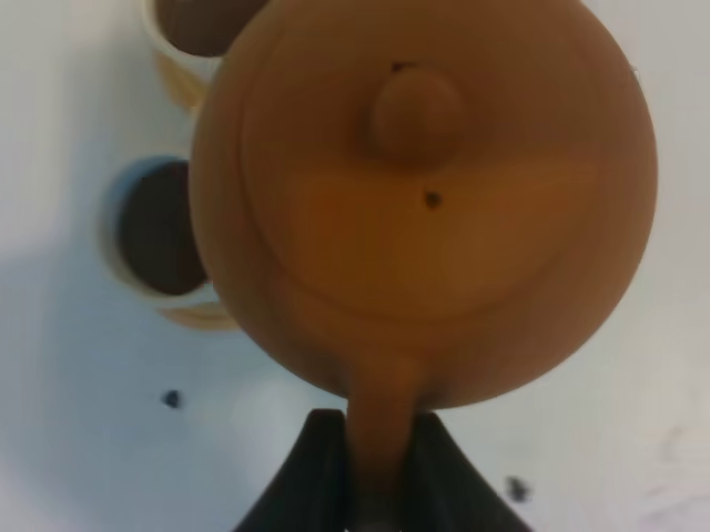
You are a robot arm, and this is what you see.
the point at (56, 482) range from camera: 31 cm
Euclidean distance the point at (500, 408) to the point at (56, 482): 21 cm
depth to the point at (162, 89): 32 cm
